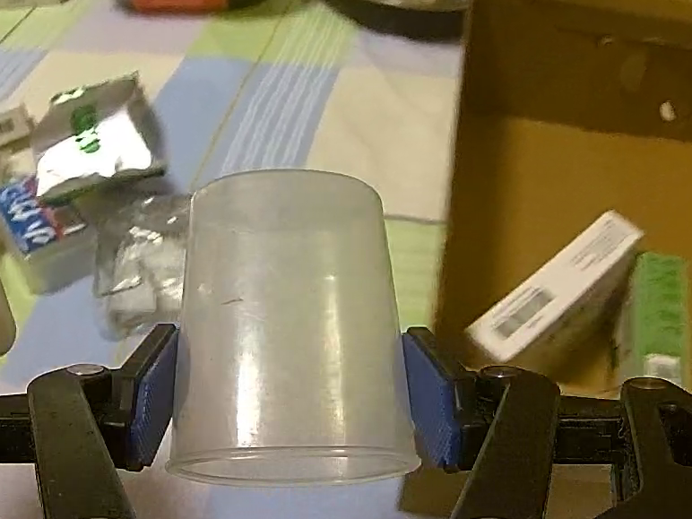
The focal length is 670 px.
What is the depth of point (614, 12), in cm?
43.2
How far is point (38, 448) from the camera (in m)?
0.073
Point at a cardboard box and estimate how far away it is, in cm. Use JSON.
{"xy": [644, 105], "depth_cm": 47.5}
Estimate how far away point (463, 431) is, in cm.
9.3
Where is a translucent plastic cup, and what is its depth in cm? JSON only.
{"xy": [291, 388], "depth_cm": 12.0}
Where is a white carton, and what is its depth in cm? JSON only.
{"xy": [565, 298], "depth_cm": 30.2}
